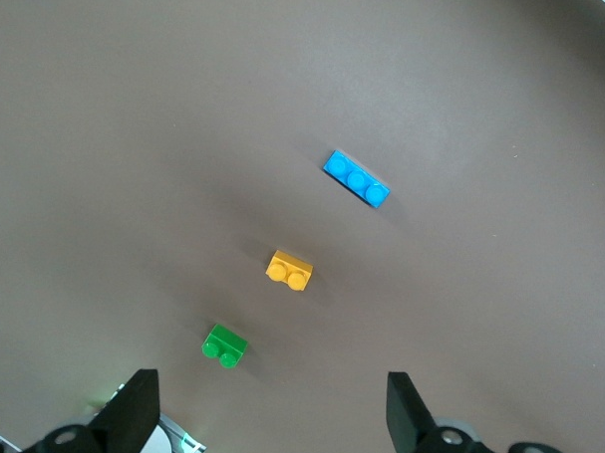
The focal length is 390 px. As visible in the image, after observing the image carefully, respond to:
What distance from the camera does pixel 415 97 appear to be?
545 mm

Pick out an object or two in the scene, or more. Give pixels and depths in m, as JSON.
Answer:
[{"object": "blue three-stud brick", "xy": [356, 178], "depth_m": 0.526}, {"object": "green two-stud brick", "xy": [224, 346], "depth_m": 0.606}]

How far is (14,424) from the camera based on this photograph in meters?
0.733

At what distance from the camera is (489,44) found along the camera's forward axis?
521 millimetres

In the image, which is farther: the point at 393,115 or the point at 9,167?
the point at 9,167

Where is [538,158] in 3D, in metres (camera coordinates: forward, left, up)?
(0.547, -0.334, 0.096)

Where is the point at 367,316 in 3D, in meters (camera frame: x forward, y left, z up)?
(0.619, -0.104, -0.144)

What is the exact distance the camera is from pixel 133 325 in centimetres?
66.1

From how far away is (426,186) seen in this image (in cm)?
57.0

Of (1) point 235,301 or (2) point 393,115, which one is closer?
(2) point 393,115

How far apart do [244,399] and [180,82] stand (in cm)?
53.5

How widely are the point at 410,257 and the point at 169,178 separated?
391mm

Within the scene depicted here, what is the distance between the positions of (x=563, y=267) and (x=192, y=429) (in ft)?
2.231

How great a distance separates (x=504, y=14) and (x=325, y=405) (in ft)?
2.130

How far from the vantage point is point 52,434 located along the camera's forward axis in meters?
0.102

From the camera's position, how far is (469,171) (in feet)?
1.836

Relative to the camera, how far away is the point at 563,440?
631 millimetres

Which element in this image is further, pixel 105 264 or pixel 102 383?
pixel 102 383
